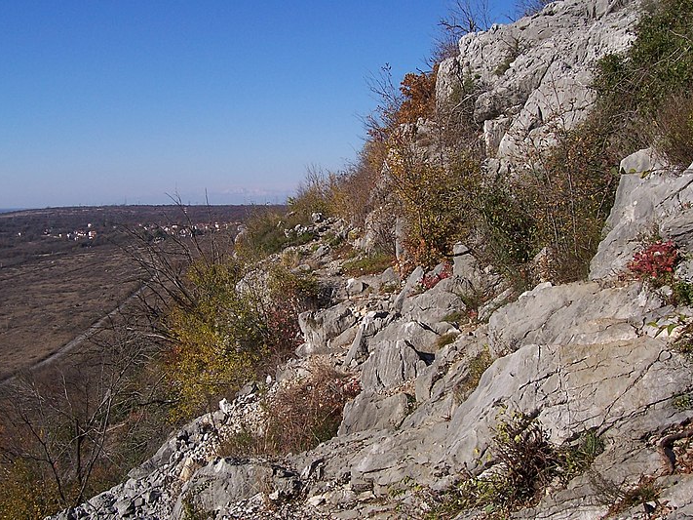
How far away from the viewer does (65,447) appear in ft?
46.3

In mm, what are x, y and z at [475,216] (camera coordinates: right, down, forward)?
(1899, -648, 8407)

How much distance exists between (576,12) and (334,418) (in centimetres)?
1043

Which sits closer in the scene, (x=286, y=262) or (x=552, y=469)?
(x=552, y=469)

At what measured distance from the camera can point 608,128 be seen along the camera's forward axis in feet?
25.5

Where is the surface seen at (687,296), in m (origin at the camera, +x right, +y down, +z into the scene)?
(2.47, 0.26, 4.15)

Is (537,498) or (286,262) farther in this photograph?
(286,262)

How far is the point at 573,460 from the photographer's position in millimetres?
3714

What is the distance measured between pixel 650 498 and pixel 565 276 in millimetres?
3287

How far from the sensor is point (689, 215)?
4.66 meters

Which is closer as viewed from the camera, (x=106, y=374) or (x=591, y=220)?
(x=591, y=220)

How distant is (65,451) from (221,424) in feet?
28.8

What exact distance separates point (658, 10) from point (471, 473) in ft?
26.7

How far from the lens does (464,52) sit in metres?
13.6

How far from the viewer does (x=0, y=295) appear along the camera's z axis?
193ft

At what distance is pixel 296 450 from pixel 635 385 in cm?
439

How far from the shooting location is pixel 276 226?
21.6m

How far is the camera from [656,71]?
7.57 m

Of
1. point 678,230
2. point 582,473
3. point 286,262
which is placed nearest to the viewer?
point 582,473

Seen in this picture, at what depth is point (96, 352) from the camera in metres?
18.9

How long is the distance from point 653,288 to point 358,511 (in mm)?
3001

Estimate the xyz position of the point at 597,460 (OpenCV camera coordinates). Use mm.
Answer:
(1609, 1285, 3656)

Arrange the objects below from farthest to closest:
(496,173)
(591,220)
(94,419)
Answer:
(94,419) > (496,173) > (591,220)
